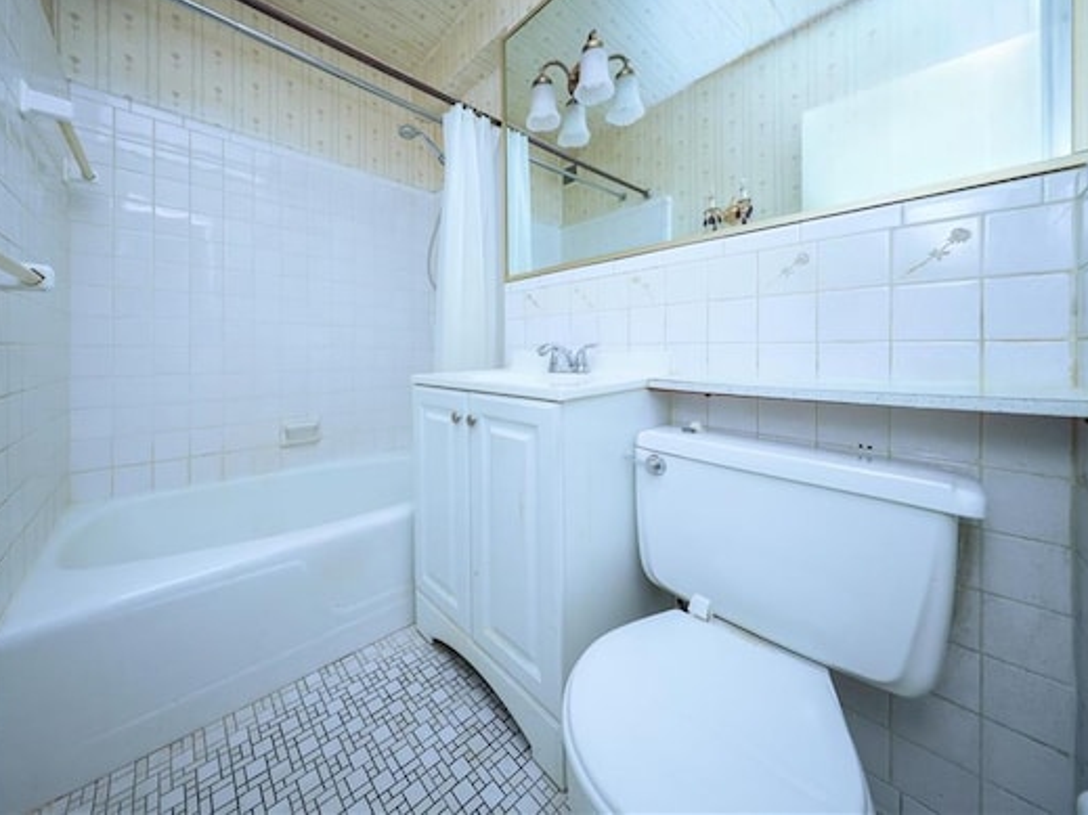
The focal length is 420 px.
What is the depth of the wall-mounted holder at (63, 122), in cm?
99.0
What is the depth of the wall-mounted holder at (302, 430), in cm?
187.2
